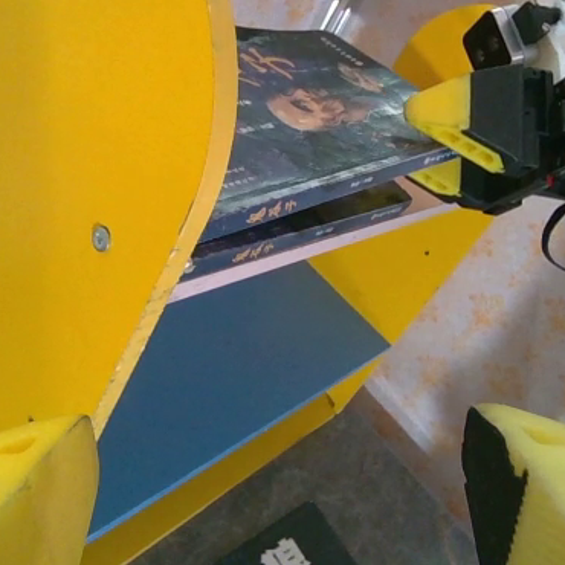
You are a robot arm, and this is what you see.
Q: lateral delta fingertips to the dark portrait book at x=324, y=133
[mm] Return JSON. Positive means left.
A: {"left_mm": -21}
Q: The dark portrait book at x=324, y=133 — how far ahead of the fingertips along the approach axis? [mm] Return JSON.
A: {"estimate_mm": 253}
